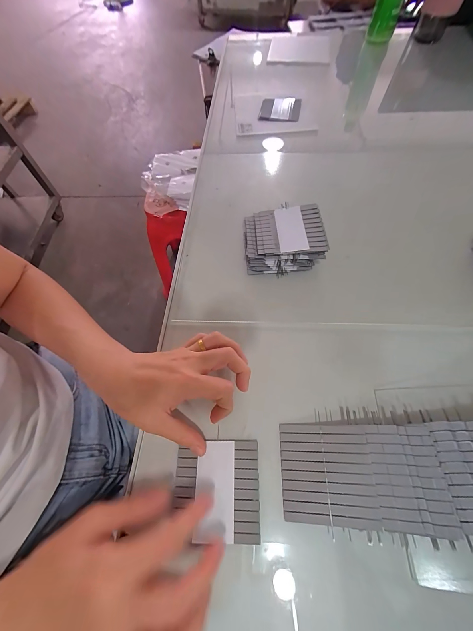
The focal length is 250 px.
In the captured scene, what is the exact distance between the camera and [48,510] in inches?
11.07

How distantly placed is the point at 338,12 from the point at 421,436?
153.4 centimetres

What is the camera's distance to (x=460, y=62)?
675 millimetres

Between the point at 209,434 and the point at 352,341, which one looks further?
the point at 352,341

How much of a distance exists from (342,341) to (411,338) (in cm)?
8.0

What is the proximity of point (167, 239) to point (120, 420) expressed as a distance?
0.726 m

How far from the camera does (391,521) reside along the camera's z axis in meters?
0.205

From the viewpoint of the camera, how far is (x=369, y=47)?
700mm

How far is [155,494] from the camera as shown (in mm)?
218

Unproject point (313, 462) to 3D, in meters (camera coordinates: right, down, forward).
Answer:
(0.072, 0.137, 0.237)

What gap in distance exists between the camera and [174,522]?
193 millimetres

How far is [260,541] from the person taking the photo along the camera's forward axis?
0.216 metres

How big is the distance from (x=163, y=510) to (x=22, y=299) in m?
0.268

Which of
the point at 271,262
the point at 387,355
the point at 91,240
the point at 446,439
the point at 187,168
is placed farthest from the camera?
the point at 91,240

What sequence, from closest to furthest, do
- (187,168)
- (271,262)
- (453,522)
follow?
(453,522), (271,262), (187,168)

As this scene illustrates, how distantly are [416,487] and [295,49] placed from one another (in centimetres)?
100.2

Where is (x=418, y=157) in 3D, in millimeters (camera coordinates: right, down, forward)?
(407, -354, 568)

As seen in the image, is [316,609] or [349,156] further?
[349,156]

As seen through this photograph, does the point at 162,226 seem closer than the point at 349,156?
No

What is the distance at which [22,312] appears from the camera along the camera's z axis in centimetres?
29.0

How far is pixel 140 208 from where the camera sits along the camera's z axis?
1606 mm

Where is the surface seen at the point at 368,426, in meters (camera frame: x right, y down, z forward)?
(0.124, 0.104, 0.238)

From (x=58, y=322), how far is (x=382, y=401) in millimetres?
352
